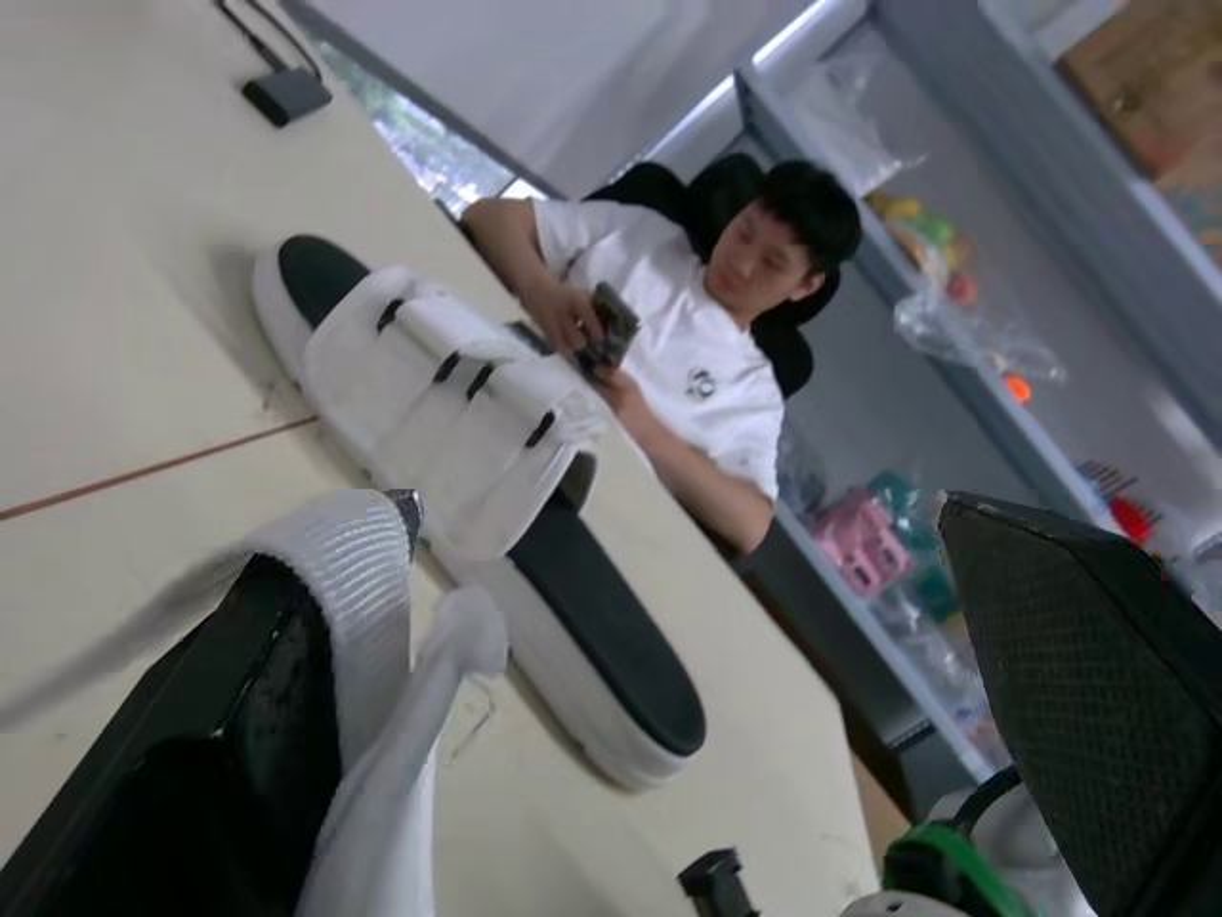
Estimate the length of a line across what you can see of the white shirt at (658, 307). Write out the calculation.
Actual span: about 51.3 cm
Edges: (582, 202), (776, 470)
Span in pixels = sqrt((776 - 582)^2 + (470 - 202)^2) = 331 px
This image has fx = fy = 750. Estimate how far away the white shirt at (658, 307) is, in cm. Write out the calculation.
Distance from the camera = focal length * actual span / span in pixels = 750 * 51.3 / 331 = 116.2 cm
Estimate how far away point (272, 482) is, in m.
0.229
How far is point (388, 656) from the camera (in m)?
0.078
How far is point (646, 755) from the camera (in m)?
0.277
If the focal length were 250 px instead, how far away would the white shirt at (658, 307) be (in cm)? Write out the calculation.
Distance from the camera = focal length * actual span / span in pixels = 250 * 51.3 / 331 = 38.7 cm
